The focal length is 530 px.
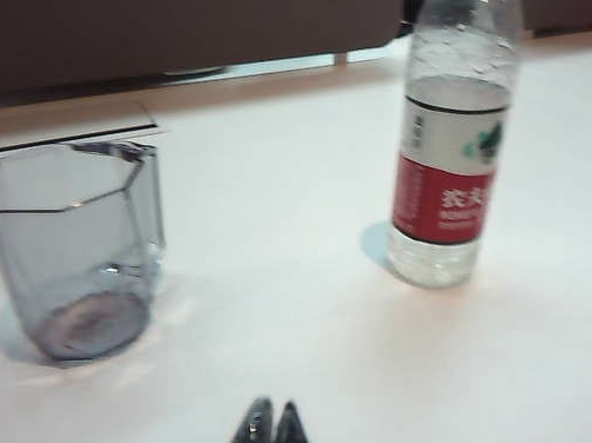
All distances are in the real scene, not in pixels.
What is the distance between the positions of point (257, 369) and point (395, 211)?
0.456 feet

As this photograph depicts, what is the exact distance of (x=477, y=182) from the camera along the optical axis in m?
0.321

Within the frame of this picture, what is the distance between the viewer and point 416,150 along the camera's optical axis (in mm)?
320

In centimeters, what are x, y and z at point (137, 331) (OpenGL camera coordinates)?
(-9.4, -6.5, -32.7)

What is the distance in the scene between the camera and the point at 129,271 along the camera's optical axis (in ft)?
0.987

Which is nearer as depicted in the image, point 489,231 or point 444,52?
point 444,52

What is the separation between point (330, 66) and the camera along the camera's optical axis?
0.823m

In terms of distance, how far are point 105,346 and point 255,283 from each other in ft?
0.338

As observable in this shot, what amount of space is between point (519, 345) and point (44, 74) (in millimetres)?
611

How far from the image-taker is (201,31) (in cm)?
70.7

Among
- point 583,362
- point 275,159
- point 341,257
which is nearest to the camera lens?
point 583,362

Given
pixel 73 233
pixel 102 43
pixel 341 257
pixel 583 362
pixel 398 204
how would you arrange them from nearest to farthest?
pixel 73 233 → pixel 583 362 → pixel 398 204 → pixel 341 257 → pixel 102 43

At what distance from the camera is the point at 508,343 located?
32.1 cm

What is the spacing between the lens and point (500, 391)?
0.290 metres

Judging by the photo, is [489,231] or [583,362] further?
[489,231]

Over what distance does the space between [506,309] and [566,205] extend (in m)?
0.166

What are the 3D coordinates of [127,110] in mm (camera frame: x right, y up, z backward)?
(-202, 135, -658)

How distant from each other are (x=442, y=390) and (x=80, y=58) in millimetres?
587

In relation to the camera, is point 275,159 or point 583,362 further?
point 275,159

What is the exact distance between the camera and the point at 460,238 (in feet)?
1.125

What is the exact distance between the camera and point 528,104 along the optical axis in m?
0.677

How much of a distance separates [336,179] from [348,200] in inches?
1.66

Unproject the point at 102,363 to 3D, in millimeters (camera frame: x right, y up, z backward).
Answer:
(-110, -81, -315)
